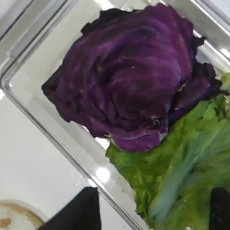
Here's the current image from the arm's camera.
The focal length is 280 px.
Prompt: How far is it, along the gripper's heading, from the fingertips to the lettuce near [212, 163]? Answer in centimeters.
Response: 7.3 centimeters

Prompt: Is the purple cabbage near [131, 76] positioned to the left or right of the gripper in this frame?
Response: left

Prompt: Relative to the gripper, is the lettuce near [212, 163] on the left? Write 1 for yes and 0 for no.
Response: 0

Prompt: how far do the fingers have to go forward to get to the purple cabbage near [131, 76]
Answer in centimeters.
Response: 9.5 centimeters

